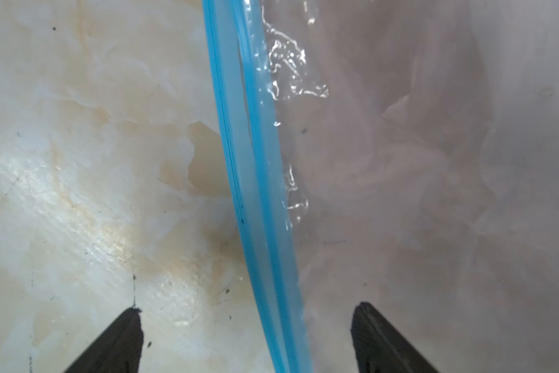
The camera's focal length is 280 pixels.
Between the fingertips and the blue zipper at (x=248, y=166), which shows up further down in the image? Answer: The fingertips.
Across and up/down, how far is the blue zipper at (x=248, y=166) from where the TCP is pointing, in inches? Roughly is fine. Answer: Right: 0 in, up: 1 in.
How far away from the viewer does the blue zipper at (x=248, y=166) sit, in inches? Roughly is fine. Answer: 5 in.
